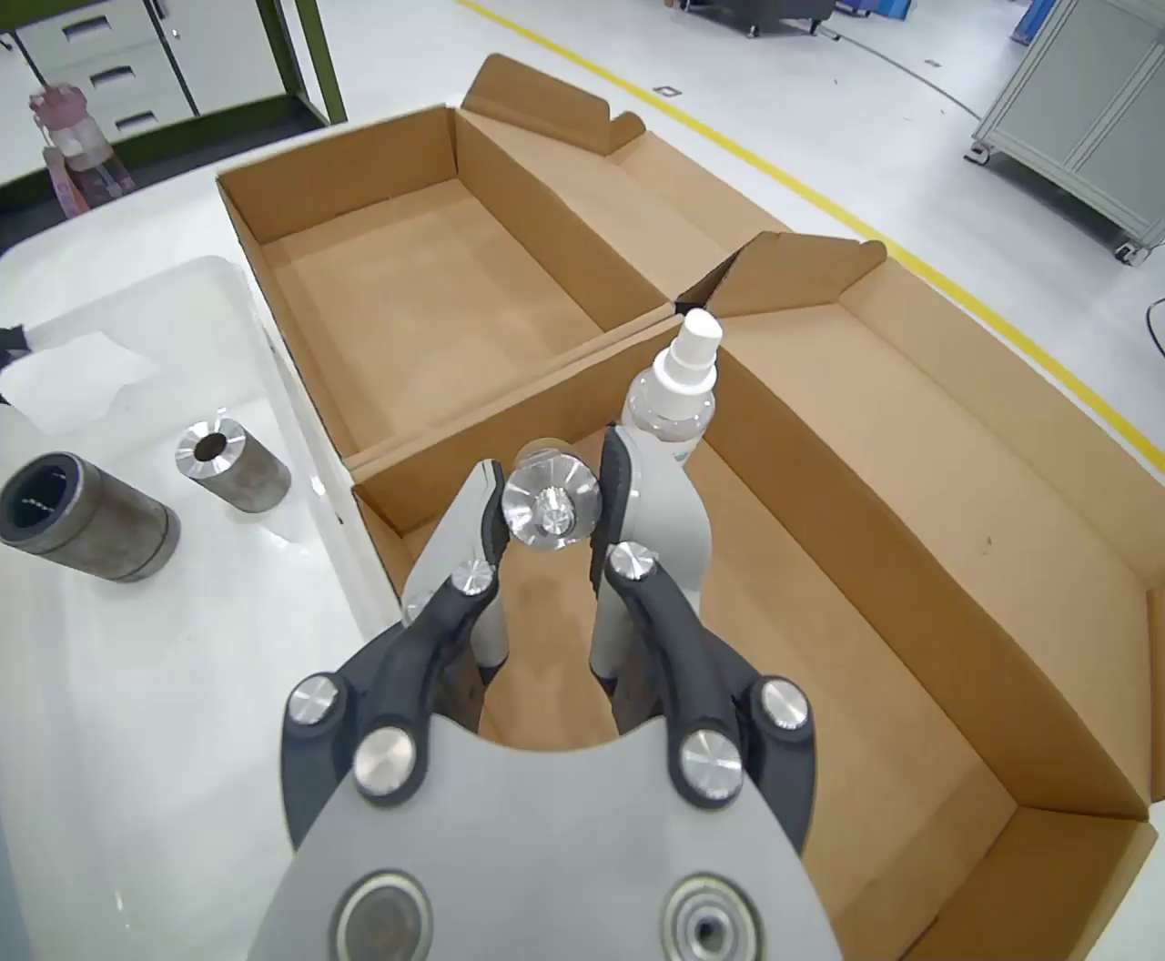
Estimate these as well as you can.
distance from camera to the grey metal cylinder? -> 23.2 centimeters
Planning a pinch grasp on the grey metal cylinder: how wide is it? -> 3.8 centimeters
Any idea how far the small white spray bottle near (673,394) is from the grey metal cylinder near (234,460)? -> 23.0 centimeters
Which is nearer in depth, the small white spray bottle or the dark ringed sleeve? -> The small white spray bottle
